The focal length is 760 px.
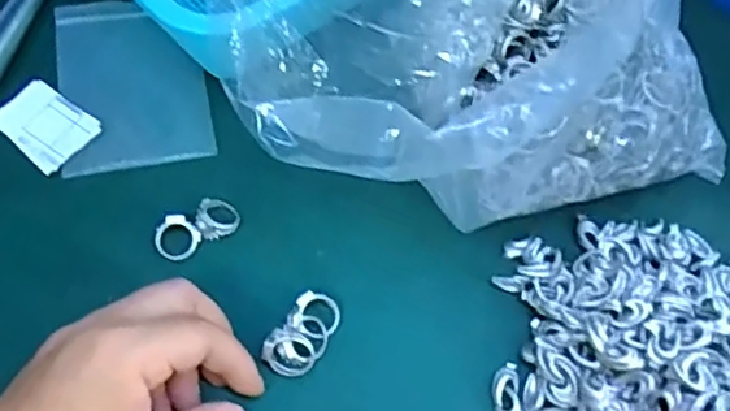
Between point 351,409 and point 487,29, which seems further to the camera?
point 487,29

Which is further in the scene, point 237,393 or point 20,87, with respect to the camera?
point 20,87

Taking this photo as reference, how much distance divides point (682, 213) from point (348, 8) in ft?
0.690

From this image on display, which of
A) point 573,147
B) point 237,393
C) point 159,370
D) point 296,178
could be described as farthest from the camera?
point 296,178

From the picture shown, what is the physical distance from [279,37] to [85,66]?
0.137 metres

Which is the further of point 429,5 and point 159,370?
point 429,5

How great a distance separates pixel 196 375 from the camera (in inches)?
13.25

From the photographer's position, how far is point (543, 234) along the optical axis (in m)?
0.395

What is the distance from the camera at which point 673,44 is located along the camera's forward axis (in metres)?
0.385

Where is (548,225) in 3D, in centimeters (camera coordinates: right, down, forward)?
(9.7, 1.1, 40.1)

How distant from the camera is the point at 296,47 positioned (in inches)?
14.37

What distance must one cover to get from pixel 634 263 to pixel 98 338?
256 mm

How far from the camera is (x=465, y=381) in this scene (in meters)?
0.354

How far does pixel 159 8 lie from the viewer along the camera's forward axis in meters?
0.373

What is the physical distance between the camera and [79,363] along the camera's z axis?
286 mm

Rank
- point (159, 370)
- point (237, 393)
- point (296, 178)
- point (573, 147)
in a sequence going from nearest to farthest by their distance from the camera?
point (159, 370) < point (237, 393) < point (573, 147) < point (296, 178)

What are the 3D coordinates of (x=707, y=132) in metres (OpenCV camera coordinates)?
(0.184, -0.039, 0.407)

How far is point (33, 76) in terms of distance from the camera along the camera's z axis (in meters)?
0.422

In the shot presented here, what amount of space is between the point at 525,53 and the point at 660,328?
14.8 centimetres

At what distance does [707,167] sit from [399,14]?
19.2 centimetres

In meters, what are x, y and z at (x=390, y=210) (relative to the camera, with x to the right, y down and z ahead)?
(0.014, 0.002, 0.411)

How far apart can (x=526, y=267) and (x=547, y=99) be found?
0.085 metres

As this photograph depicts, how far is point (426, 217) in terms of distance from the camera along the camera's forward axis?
410mm
